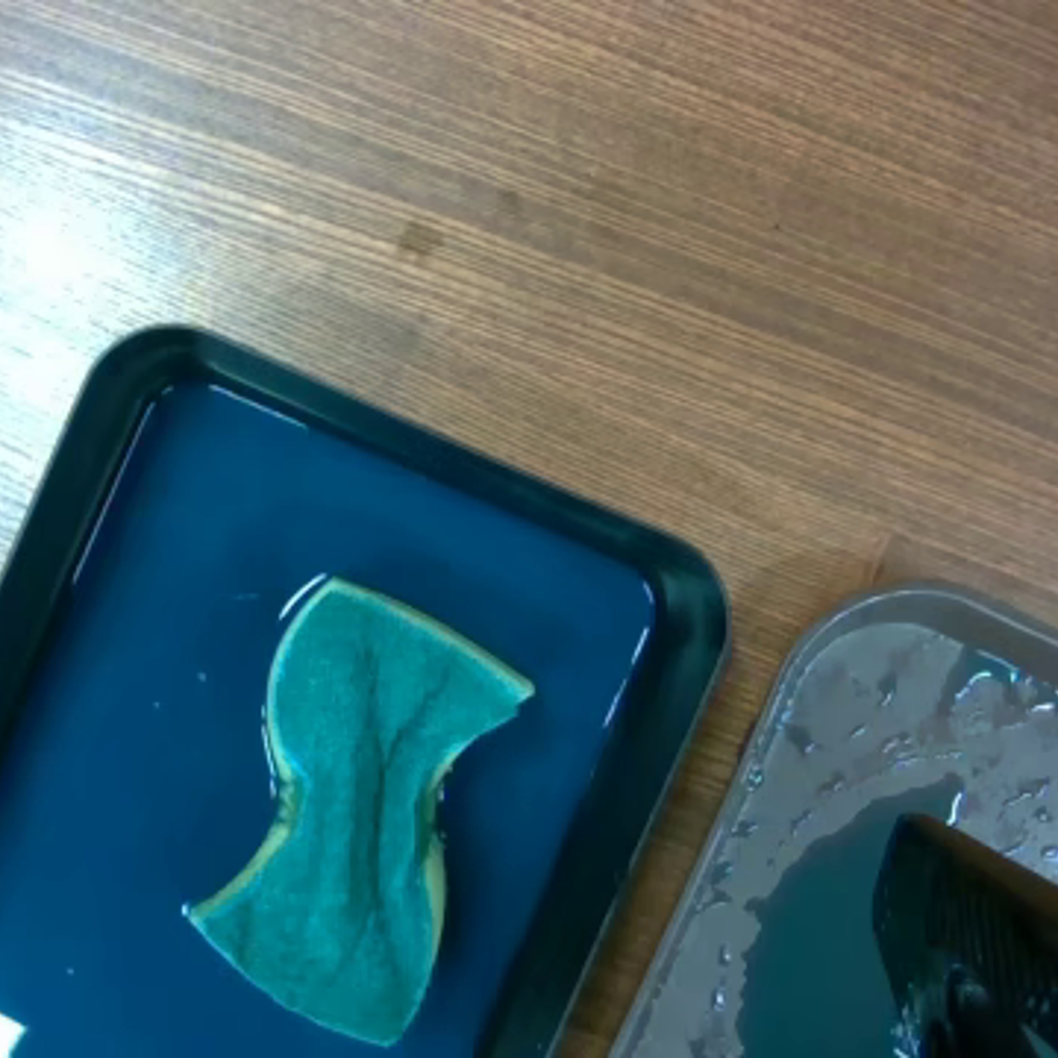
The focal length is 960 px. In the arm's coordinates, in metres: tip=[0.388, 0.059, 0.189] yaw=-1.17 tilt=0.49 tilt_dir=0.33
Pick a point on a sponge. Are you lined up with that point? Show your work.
Sponge: at (392, 692)
Where the gripper would land: (377, 673)
Offset right in the image ≈ 0.004 m
Offset up in the image ≈ -0.005 m
Image right, in the arm's axes = (cos(yaw), sin(yaw)) = (cos(-1.17), sin(-1.17)) = (0.390, -0.921)
Image up, in the arm's axes = (-sin(yaw), cos(yaw)) = (0.921, 0.390)
Move = offset right · image right + offset up · image up = 0.004 · (0.390, -0.921) + (-0.005) · (0.921, 0.390) = (-0.003, -0.006) m
Goal = tip + move = (0.388, 0.059) + (-0.003, -0.006) = (0.385, 0.053) m
Length of the move = √((-0.003)² + (-0.006)²) = 0.007 m
Lined up (within 0.02 m)? 0.007 < 0.02, so yes
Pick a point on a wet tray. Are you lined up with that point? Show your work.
Wet tray: at (947, 715)
Where the gripper would land: (377, 673)
Offset right in the image ≈ 0.182 m
Offset up in the image ≈ -0.017 m
Image right, in the arm's axes = (cos(yaw), sin(yaw)) = (cos(-1.17), sin(-1.17)) = (0.390, -0.921)
Image up, in the arm's axes = (-sin(yaw), cos(yaw)) = (0.921, 0.390)
Move = offset right · image right + offset up · image up = 0.182 · (0.390, -0.921) + (-0.017) · (0.921, 0.390) = (0.055, -0.174) m
Goal = tip + move = (0.388, 0.059) + (0.055, -0.174) = (0.443, -0.115) m
Length of the move = √(0.055² + (-0.174)²) = 0.182 m
Lined up (within 0.02 m)? 0.182 ≥ 0.02, so no
